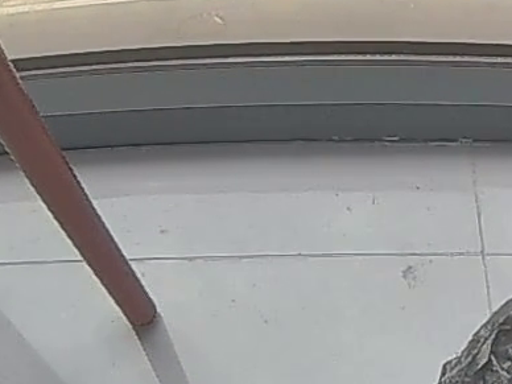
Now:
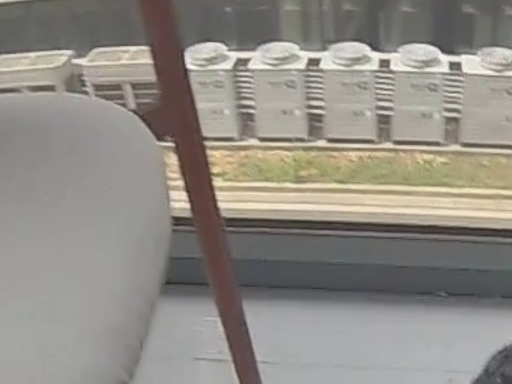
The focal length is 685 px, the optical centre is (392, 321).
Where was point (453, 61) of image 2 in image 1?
out of view
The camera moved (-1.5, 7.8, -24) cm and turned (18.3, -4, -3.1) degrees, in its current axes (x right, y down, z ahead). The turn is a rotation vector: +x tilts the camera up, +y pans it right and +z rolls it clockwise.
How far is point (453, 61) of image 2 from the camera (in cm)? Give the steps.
Same point in image 1: out of view, so can't triangulate
Depth ≈ 82.6 cm
